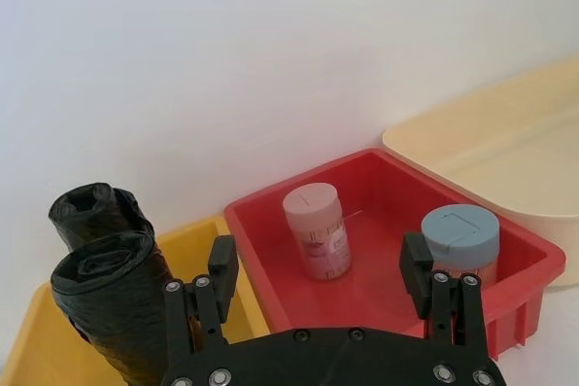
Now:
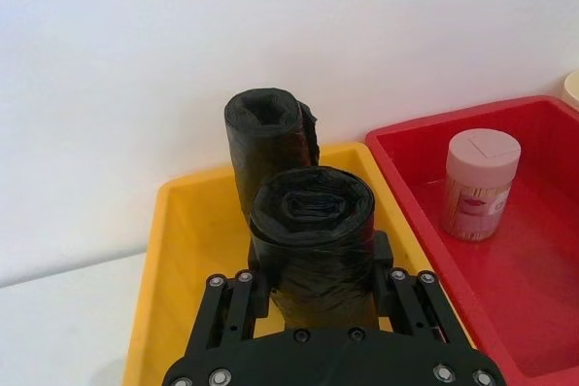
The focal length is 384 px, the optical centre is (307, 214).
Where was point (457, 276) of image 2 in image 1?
[278, 307]
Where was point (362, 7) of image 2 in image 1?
[187, 107]
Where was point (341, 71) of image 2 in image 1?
[184, 159]
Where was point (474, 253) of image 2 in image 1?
[333, 290]
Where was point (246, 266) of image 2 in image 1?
hidden
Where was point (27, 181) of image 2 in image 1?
out of view
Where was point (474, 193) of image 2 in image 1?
[311, 237]
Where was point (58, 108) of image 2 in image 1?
out of view
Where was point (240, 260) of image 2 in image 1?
hidden
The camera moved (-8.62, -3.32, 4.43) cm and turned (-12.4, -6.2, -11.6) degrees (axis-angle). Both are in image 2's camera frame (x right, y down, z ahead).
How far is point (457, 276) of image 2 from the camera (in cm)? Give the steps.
Same point in image 1: (278, 307)
Lens distortion: small
Corrected for the turn = (278, 307) rotated by (12.4, 6.2, 11.6) degrees = (310, 219)
Parallax in x = 310 - 457 = -147 px
Pixels from centre = 310 - 307 = 3 px
Depth = (focal length × move right - pixels from centre × move ahead) / parallax = (384 × (-8.62) - 3 × 4.43) / (-147) = (-3310.08 - 13.29) / (-147) = -3323.37 / (-147) = 22.6 cm
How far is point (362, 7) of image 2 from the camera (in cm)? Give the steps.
Same point in image 1: (187, 107)
Lens distortion: small
Corrected for the turn = (187, 107) rotated by (12.4, 6.2, 11.6) degrees = (256, -5)
Parallax in x = 256 - 362 = -106 px
Pixels from centre = 256 - 307 = -51 px
Depth = (focal length × move right - pixels from centre × move ahead) / parallax = (384 × (-8.62) - (-51) × 4.43) / (-106) = (-3310.08 - (-225.93)) / (-106) = -3084.15 / (-106) = 29.1 cm
